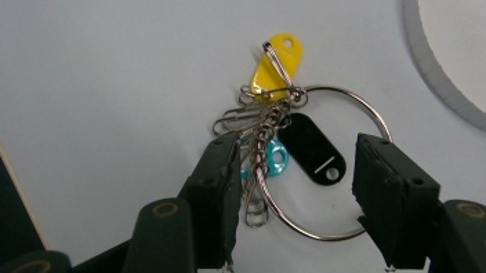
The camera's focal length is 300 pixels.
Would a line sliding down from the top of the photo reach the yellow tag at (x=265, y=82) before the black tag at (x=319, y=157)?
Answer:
Yes
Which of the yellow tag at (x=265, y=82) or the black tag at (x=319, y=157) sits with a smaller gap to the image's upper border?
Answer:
The yellow tag
